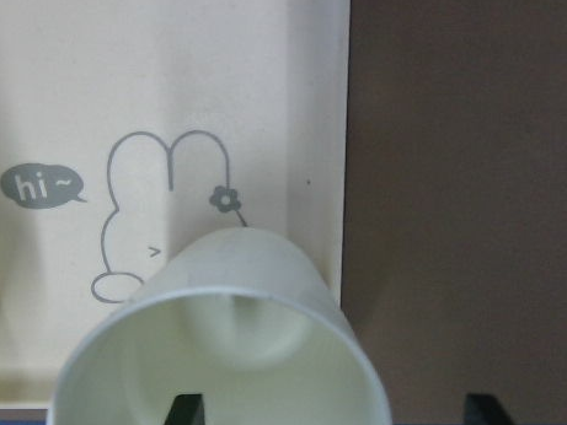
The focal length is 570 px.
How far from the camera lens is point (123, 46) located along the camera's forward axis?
0.187 meters

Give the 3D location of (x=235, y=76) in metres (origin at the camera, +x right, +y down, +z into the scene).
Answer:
(-0.016, -0.045, 0.190)

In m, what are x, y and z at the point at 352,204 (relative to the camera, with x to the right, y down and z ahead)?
(0.025, -0.003, 0.203)

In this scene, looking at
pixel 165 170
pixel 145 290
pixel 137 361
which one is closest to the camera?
pixel 145 290

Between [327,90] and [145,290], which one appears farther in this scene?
[327,90]

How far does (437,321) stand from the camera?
21.4cm

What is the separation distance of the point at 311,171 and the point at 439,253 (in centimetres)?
5.7

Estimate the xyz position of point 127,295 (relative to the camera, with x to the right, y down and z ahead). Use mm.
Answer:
(-57, 30, 210)

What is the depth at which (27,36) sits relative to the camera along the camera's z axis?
0.612 ft

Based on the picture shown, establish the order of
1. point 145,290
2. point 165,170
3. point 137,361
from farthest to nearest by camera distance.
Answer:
point 165,170 > point 137,361 > point 145,290

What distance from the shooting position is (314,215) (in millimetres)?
201

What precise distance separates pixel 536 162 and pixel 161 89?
13.2 centimetres

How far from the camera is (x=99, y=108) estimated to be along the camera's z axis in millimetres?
193

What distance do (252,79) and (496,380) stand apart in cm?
14.7

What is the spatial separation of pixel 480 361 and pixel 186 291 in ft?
0.472

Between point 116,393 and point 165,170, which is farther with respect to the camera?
point 165,170

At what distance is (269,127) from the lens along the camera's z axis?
194mm

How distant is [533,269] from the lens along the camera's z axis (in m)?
0.209

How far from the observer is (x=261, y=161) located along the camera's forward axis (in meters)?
0.197

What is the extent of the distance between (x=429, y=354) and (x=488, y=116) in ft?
0.302

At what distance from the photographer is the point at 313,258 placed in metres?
0.204

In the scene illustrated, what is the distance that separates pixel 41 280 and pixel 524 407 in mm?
191

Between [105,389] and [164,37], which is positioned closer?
[105,389]
